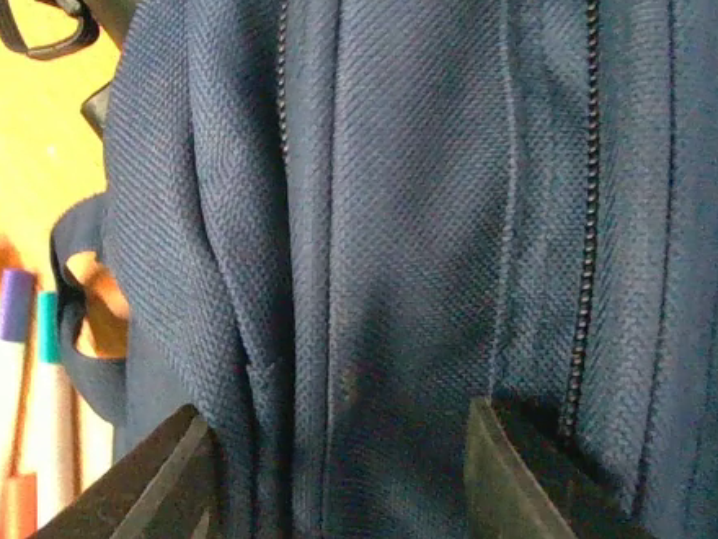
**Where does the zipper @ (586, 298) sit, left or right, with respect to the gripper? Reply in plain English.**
With respect to the fingers, the zipper @ (586, 298) is located on the right.

